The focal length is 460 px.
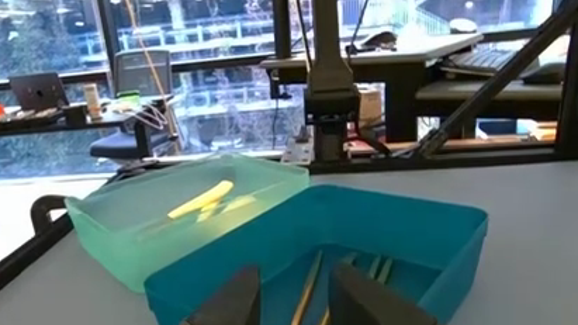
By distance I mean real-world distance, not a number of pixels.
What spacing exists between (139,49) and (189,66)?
1.376 ft

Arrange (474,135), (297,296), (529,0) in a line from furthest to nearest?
(529,0) → (474,135) → (297,296)

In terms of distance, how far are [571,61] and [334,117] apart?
340 mm

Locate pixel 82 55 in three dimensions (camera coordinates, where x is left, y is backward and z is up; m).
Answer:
(1.589, -3.433, 0.819)

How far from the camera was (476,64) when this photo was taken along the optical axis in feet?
3.82

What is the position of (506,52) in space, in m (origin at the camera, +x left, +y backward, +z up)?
(-0.587, -1.314, 0.294)

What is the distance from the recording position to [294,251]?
1.562 feet

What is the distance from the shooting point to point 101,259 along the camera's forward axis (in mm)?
472

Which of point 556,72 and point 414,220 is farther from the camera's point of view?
point 556,72

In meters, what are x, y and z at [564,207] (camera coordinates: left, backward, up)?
(-0.328, -0.567, -0.055)

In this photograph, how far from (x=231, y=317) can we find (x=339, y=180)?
2.116 ft

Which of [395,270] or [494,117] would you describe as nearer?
[395,270]

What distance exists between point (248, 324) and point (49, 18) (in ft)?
12.80

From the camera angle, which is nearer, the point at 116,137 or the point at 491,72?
the point at 491,72

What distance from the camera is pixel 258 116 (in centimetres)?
353.3

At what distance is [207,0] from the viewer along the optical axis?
334.4cm

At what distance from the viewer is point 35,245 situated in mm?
524

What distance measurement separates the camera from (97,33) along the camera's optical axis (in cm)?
339.1

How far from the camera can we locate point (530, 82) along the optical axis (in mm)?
1019

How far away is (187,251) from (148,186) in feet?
0.60

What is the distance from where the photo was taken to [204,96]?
3510 millimetres

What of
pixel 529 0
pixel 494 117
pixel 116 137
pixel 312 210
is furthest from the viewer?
pixel 529 0

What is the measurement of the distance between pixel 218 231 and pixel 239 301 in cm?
40.1
